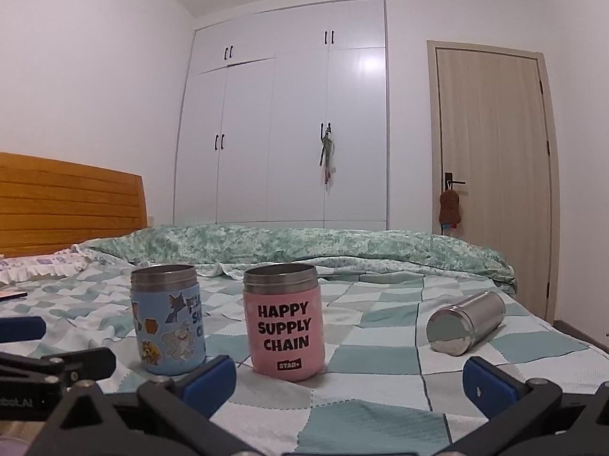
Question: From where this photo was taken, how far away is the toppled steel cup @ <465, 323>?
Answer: The depth is 407 millimetres.

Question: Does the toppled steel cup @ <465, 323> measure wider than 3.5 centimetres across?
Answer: Yes.

